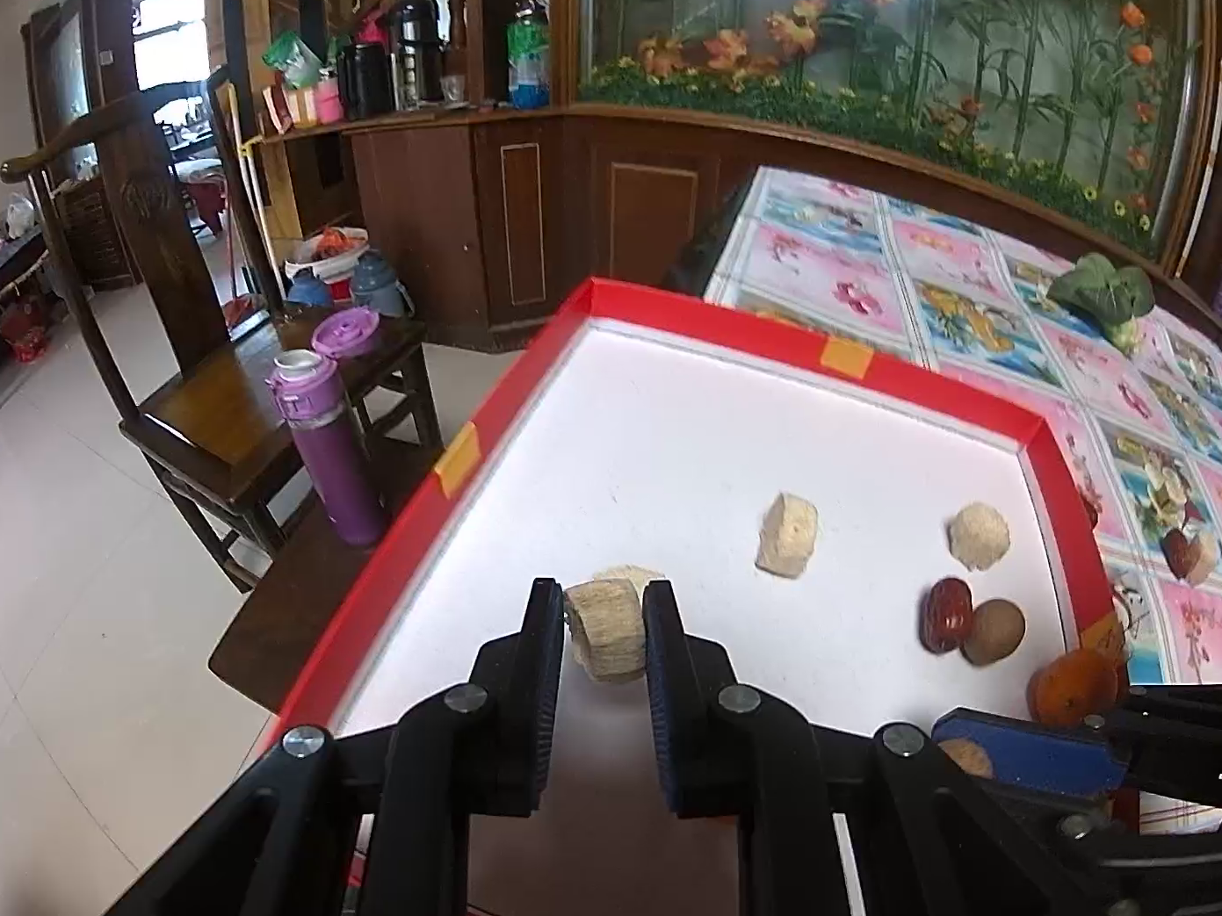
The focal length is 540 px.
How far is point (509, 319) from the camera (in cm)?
156.2
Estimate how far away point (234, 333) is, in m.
0.823
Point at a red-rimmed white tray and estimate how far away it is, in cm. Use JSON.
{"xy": [654, 421], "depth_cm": 22.8}
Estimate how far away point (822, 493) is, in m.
0.205
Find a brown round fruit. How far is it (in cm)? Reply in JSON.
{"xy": [1001, 627], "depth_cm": 14.0}
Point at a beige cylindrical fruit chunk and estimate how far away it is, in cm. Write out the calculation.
Pixel: (791, 524)
Endpoints: (775, 573), (801, 497)
Size in the image = sqrt((801 - 775)**2 + (573 - 497)**2) = 80 px
Physical size ~ 2.6 cm
Depth = focal length * physical size / size in the image = 540 * 2.6 / 80 = 17.6 cm
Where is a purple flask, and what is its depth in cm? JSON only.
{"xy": [307, 389], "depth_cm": 38.7}
